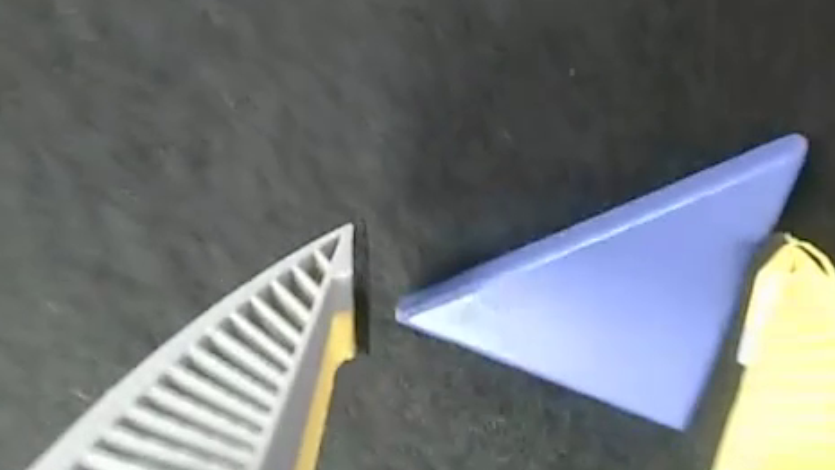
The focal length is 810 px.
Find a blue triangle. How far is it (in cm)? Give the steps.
Location: (613, 307)
Edges: (596, 217), (684, 423)
Apparent span = √((684 - 596)² + (423 - 217)²) = 224 px
Physical span ≈ 3.6 cm
Depth = focal length · physical span / apparent span = 810 · 3.6 / 224 = 13.0 cm
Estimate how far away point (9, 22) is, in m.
0.15
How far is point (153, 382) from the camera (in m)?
0.09
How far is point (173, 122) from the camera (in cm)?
14.3
